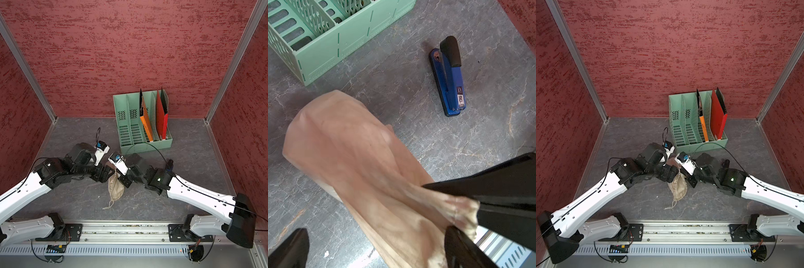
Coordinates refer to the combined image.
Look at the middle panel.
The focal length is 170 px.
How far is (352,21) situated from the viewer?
11.22 inches

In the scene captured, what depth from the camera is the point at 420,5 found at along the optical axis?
46.1 centimetres

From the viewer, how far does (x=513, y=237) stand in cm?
8.5

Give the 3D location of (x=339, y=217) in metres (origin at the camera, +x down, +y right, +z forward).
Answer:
(0.135, -0.109, 0.284)

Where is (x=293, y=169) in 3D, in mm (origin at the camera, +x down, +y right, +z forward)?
(57, -187, 273)

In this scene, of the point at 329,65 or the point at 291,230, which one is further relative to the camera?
the point at 329,65

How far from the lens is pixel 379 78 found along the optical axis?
0.372m

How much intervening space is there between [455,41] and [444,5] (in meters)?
0.172

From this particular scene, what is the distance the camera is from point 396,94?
14.90 inches

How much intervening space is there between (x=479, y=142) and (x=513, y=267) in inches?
9.49

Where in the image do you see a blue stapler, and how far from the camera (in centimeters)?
[448,77], 39.4 centimeters

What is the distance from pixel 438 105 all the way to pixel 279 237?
1.254 ft

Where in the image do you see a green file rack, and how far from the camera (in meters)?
[318, 42], 0.254 meters

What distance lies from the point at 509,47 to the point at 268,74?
2.003ft

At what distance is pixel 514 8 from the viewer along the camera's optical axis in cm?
61.4

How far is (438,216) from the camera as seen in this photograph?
102mm

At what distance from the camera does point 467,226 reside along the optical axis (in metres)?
0.093

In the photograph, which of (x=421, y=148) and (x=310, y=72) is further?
(x=421, y=148)

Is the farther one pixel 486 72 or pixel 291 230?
pixel 486 72
